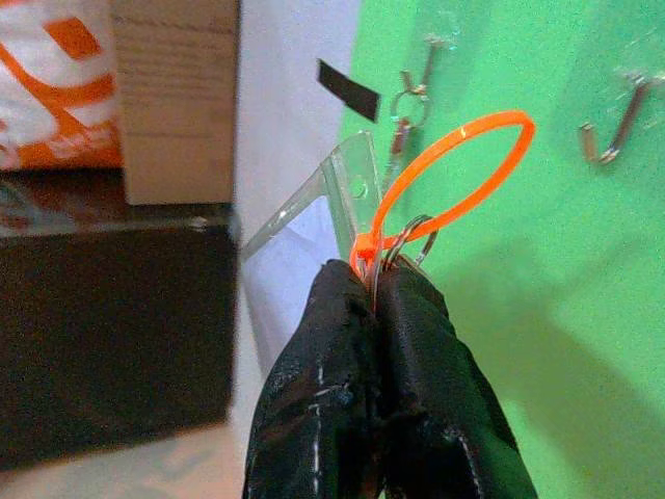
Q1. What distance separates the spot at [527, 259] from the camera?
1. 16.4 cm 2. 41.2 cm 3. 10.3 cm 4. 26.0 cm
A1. 1

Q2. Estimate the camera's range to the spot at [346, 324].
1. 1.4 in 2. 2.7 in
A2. 2

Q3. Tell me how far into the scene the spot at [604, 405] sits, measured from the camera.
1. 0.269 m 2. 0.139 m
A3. 2

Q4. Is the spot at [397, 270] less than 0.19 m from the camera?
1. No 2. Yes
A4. 2

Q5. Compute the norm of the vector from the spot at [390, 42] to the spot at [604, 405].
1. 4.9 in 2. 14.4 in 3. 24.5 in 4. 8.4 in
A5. 4

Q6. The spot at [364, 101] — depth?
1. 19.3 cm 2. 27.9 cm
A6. 2

